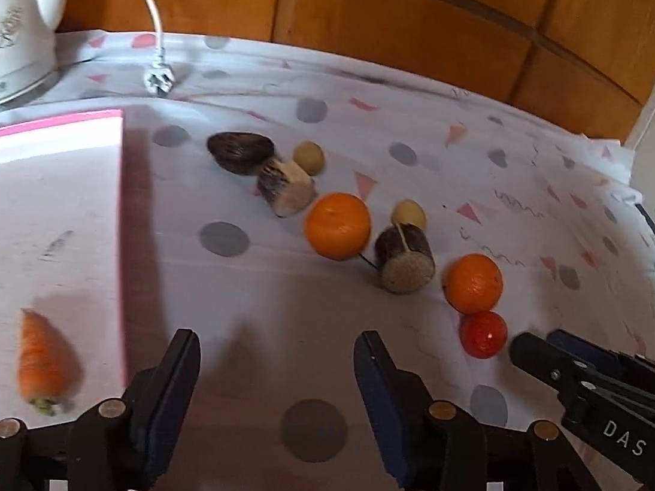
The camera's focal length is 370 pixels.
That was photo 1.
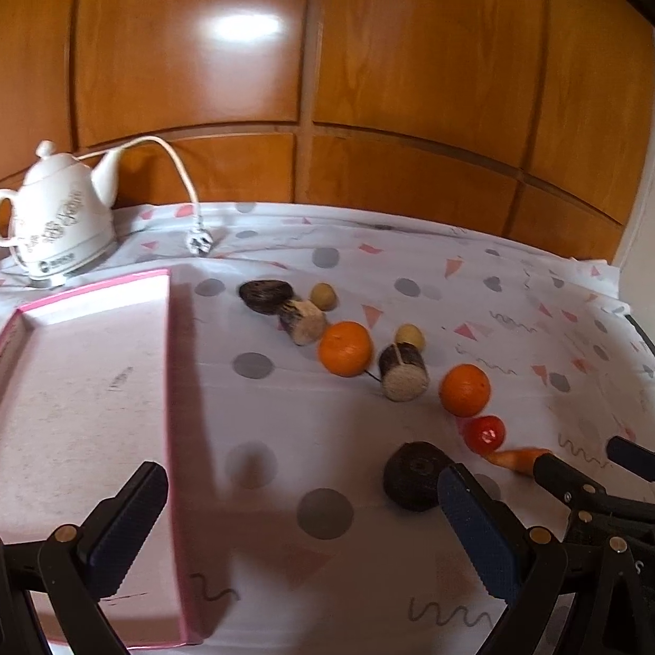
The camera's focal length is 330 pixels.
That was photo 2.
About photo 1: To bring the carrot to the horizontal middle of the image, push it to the right.
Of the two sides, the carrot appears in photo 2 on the right.
